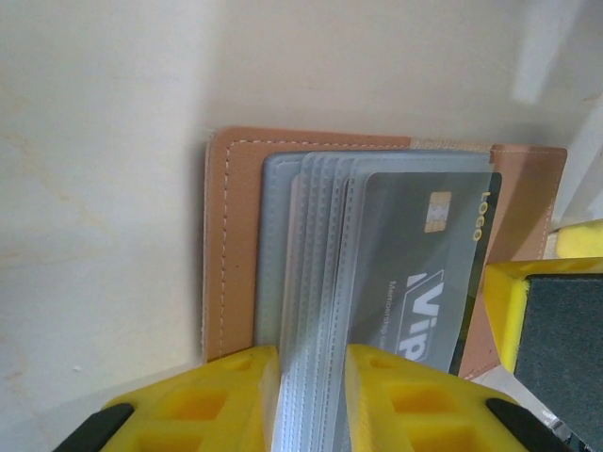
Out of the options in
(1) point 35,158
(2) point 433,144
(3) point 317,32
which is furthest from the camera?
(2) point 433,144

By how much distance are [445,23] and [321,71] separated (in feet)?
0.15

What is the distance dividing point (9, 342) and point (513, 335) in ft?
0.44

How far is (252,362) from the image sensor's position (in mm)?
80

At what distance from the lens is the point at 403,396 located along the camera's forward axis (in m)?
0.07

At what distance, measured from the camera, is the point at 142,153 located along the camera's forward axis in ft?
0.23

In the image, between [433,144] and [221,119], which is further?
[433,144]

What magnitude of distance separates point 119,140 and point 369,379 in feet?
0.21

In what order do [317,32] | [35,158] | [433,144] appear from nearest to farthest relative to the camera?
[35,158] → [317,32] → [433,144]

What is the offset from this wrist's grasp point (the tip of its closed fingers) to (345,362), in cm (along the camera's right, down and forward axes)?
(1.0, 0.0, 0.1)

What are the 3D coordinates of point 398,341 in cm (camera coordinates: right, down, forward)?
(2.7, 3.3, 10.4)

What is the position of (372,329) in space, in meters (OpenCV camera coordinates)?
(0.018, 0.027, 0.096)

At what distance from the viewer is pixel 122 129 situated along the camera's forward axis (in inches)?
2.63

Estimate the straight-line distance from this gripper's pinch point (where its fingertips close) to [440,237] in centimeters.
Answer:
4.9

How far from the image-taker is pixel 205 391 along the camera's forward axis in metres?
0.07

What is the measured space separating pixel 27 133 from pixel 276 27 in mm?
51

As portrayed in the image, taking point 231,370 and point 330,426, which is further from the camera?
point 330,426

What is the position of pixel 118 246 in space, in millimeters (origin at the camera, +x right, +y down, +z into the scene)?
(-36, 4, 72)

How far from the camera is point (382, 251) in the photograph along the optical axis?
9.0 cm

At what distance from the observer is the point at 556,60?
14.4 cm

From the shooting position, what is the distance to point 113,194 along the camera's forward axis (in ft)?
0.23

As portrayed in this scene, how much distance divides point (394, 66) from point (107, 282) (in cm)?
8.7

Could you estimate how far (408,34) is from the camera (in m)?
0.10

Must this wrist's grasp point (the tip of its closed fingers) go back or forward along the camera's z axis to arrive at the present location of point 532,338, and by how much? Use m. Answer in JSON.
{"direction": "forward", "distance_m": 0.021}

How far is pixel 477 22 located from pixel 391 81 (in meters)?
0.04

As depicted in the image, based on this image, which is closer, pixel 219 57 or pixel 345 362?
pixel 219 57

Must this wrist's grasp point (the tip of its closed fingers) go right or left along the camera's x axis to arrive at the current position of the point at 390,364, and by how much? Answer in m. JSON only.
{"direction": "right", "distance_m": 0.017}
